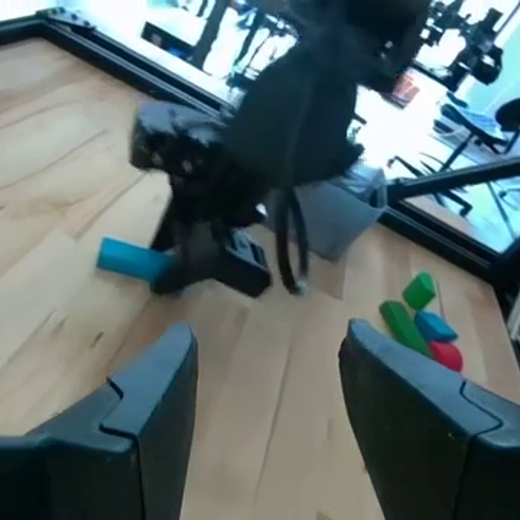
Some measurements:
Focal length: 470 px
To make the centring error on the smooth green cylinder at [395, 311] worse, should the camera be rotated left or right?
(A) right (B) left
B
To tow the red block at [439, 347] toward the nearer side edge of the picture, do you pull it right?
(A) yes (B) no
A
